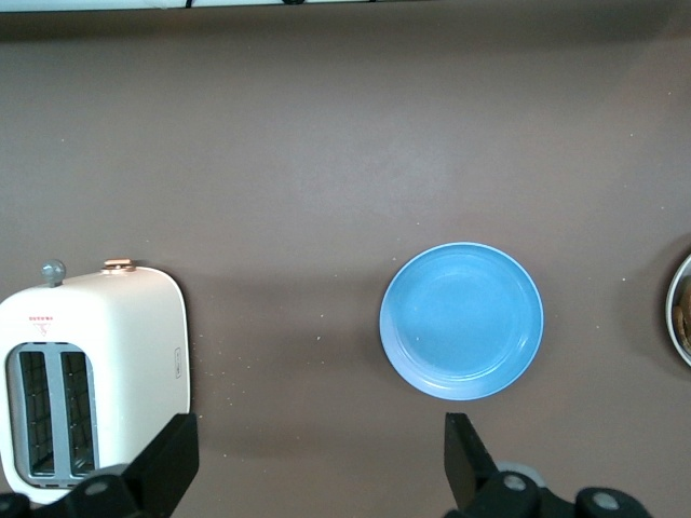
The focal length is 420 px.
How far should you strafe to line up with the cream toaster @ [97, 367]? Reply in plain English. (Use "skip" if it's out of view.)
The off-center distance of the cream toaster @ [97, 367] from the gripper centerline is 23.0 cm to the left.

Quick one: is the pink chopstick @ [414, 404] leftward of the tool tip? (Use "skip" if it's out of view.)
skip

